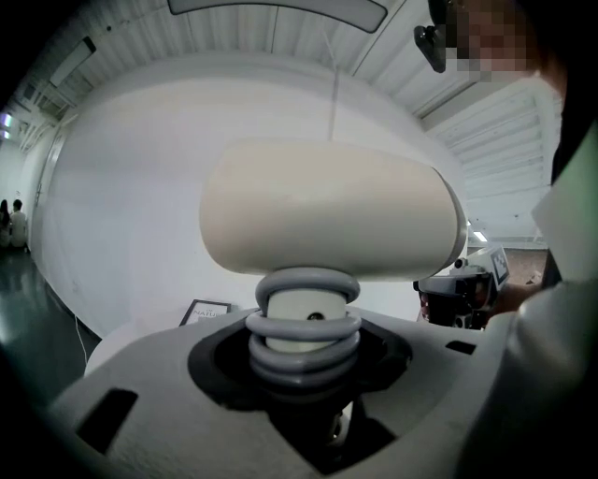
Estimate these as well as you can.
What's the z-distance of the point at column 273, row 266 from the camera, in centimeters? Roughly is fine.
8cm.
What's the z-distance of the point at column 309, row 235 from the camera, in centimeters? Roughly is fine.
7cm.
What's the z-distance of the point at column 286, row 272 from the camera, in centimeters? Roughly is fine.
7cm.
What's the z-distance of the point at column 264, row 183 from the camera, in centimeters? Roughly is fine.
6cm.
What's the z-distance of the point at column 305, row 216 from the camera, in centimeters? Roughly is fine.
6cm.
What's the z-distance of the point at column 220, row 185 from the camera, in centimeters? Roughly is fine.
7cm.
